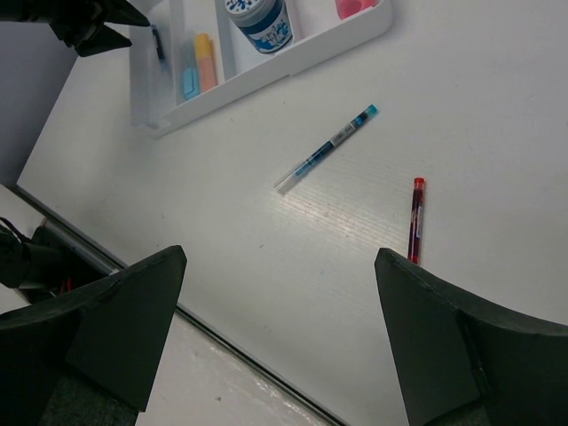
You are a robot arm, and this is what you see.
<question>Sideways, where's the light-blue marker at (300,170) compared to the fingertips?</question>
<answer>right by 14 mm</answer>
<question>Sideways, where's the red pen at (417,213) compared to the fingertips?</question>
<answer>right by 123 mm</answer>
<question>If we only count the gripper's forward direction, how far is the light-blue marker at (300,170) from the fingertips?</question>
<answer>207 mm</answer>
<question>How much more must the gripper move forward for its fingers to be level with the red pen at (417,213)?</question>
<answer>129 mm</answer>
